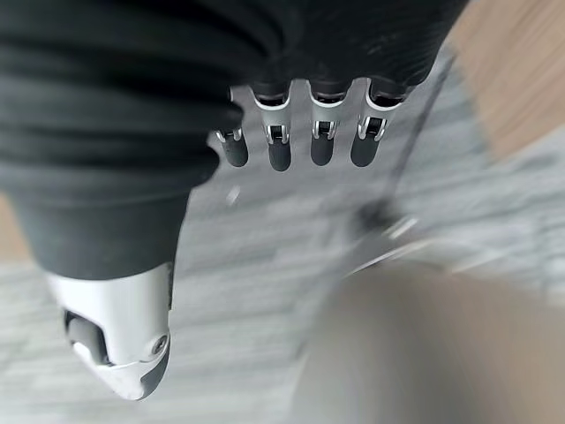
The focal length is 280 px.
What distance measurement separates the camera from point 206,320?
0.667 metres

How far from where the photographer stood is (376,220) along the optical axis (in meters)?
0.569

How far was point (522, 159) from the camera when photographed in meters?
0.509

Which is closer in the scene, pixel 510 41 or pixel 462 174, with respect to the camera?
pixel 510 41

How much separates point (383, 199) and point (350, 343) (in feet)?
1.386

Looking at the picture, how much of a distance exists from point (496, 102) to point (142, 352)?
58.3 centimetres

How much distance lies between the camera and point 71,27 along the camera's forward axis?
0.039 meters

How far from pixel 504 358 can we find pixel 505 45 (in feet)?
1.412

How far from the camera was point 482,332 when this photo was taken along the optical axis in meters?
0.178

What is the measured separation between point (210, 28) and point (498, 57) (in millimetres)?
534

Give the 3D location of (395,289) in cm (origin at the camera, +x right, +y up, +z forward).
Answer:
(9.6, -4.8, 20.9)

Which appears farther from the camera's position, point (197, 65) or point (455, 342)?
point (455, 342)

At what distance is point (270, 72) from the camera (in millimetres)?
79

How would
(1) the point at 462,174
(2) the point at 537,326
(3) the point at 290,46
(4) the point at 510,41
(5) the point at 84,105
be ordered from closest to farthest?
(5) the point at 84,105 < (3) the point at 290,46 < (2) the point at 537,326 < (4) the point at 510,41 < (1) the point at 462,174

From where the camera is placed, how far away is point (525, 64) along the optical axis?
35.7cm

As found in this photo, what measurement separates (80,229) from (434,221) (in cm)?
60.7

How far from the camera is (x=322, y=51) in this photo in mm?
75

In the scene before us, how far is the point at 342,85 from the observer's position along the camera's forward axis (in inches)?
5.18

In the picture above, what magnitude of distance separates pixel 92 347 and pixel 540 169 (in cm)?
70.6

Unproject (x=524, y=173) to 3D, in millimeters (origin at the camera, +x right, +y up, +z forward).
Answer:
(472, 95, 508)

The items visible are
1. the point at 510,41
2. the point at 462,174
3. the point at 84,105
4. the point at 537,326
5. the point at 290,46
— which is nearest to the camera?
the point at 84,105

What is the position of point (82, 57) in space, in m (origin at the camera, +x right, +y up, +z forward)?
(-0.028, 0.025, 0.042)

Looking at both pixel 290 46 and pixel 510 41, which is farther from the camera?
pixel 510 41
